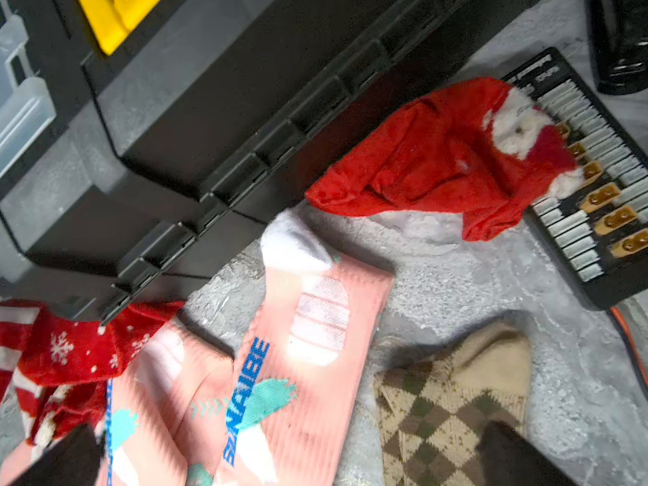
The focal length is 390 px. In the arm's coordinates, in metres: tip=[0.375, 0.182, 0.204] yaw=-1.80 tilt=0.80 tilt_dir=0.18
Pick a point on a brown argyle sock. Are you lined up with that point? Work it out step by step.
Brown argyle sock: pixel (435, 427)
Where the gripper would land, going straight down: (399, 380)
Gap right in the image ~ 0.019 m
Gap up in the image ~ -0.026 m
Image right, in the arm's axes = (cos(yaw), sin(yaw)) = (cos(-1.80), sin(-1.80)) = (-0.227, -0.974)
Image up, in the arm's axes = (-sin(yaw), cos(yaw)) = (0.974, -0.227)
Move = gap right * image right + gap up * image up = 0.019 * (-0.227, -0.974) + (-0.026) * (0.974, -0.227) = (-0.030, -0.013) m
Goal = tip + move = (0.375, 0.182) + (-0.030, -0.013) = (0.345, 0.169) m
Distance to move = sqrt((-0.030)**2 + (-0.013)**2) = 0.033 m
Lined up (within 0.02 m)? 0.033 >= 0.02, so no
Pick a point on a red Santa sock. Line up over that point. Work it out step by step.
Red Santa sock: pixel (435, 156)
Where the gripper would land, going straight down: (399, 380)
Gap right in the image ~ 0.033 m
Gap up in the image ~ 0.126 m
Image right, in the arm's axes = (cos(yaw), sin(yaw)) = (cos(-1.80), sin(-1.80)) = (-0.227, -0.974)
Image up, in the arm's axes = (-sin(yaw), cos(yaw)) = (0.974, -0.227)
Move = gap right * image right + gap up * image up = 0.033 * (-0.227, -0.974) + 0.126 * (0.974, -0.227) = (0.115, -0.061) m
Goal = tip + move = (0.375, 0.182) + (0.115, -0.061) = (0.490, 0.121) m
Distance to move = sqrt(0.115**2 + (-0.061)**2) = 0.130 m
Lined up already (within 0.02 m)? 0.130 >= 0.02, so no
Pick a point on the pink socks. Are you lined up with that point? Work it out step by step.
Pink socks: pixel (284, 385)
Where the gripper would land, going straight down: (399, 380)
Gap right in the image ~ -0.082 m
Gap up in the image ~ -0.008 m
Image right, in the arm's axes = (cos(yaw), sin(yaw)) = (cos(-1.80), sin(-1.80)) = (-0.227, -0.974)
Image up, in the arm's axes = (-sin(yaw), cos(yaw)) = (0.974, -0.227)
Move = gap right * image right + gap up * image up = -0.082 * (-0.227, -0.974) + (-0.008) * (0.974, -0.227) = (0.011, 0.082) m
Goal = tip + move = (0.375, 0.182) + (0.011, 0.082) = (0.386, 0.264) m
Distance to move = sqrt(0.011**2 + 0.082**2) = 0.083 m
Lined up (within 0.02 m)? 0.083 >= 0.02, so no
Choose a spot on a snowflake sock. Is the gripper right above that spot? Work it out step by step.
Snowflake sock: pixel (81, 349)
Where the gripper would land, going straight down: (399, 380)
Gap right in the image ~ -0.238 m
Gap up in the image ~ 0.014 m
Image right, in the arm's axes = (cos(yaw), sin(yaw)) = (cos(-1.80), sin(-1.80)) = (-0.227, -0.974)
Image up, in the arm's axes = (-sin(yaw), cos(yaw)) = (0.974, -0.227)
Move = gap right * image right + gap up * image up = -0.238 * (-0.227, -0.974) + 0.014 * (0.974, -0.227) = (0.068, 0.229) m
Goal = tip + move = (0.375, 0.182) + (0.068, 0.229) = (0.443, 0.411) m
Distance to move = sqrt(0.068**2 + 0.229**2) = 0.239 m
Lined up (within 0.02 m)? 0.239 >= 0.02, so no
